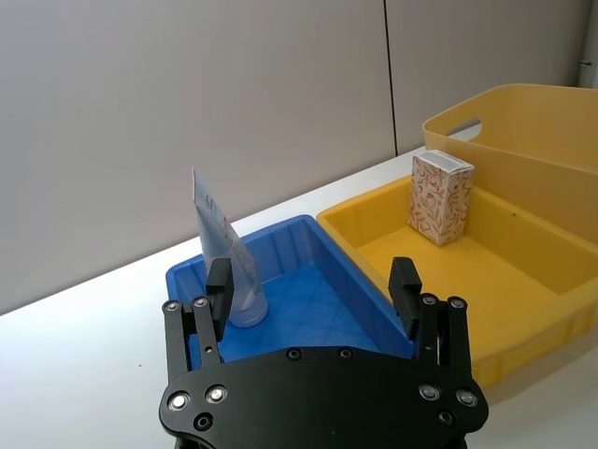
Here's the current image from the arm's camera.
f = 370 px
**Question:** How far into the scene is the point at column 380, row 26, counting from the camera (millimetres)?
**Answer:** About 534 mm from the camera.

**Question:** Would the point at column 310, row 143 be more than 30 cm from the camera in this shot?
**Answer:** yes

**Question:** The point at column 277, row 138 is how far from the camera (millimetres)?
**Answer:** Depth: 550 mm.

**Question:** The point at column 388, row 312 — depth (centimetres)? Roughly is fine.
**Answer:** It's about 28 cm away.

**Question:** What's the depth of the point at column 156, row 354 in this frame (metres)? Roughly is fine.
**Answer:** The depth is 0.40 m.

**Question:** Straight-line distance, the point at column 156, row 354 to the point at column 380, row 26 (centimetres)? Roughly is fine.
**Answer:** My estimate is 53 cm.

